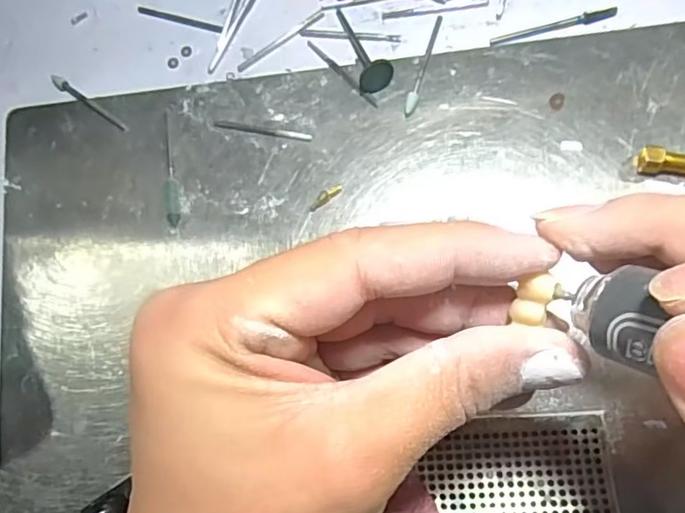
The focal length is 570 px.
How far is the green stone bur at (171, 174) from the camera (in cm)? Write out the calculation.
Endpoints: (169, 111), (174, 229)
Physical size ≈ 5.1 cm
Size in the image = √((174 - 169)² + (229 - 111)²) = 118 px
Distance = focal length · physical size / size in the image = 570 · 5.1 / 118 = 24.6 cm
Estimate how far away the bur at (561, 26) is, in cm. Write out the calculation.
Endpoints: (490, 41), (617, 11)
Physical size ≈ 5.3 cm
Size in the image = √((617 - 490)² + (41 - 11)²) = 130 px
Distance = focal length · physical size / size in the image = 570 · 5.3 / 130 = 23.2 cm
